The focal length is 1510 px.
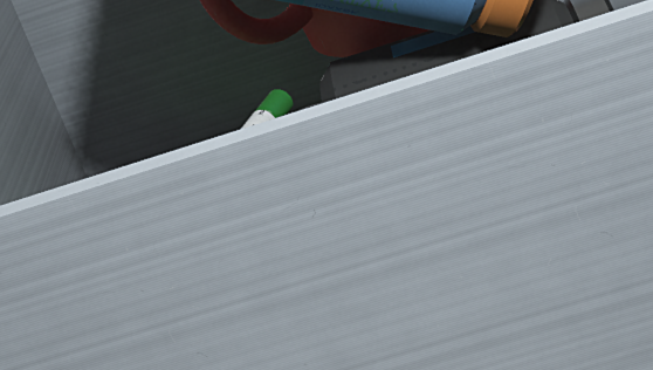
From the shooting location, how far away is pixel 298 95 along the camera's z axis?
71.2cm

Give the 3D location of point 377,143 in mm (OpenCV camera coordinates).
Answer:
(10, -8, 298)

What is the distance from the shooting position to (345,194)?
0.990ft

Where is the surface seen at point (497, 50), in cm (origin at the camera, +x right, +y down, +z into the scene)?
(3.3, -2.6, 29.5)

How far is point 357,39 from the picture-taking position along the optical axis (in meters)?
0.594

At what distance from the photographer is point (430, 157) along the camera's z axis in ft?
0.981

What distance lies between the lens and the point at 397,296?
31.1 cm

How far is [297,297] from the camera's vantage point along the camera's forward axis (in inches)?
12.24

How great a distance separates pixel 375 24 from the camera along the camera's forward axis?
0.586m

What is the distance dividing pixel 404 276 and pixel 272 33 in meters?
0.292

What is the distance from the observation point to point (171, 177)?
29.9cm

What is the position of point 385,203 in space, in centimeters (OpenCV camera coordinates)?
(1.2, 0.4, 30.3)

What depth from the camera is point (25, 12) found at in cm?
69.2
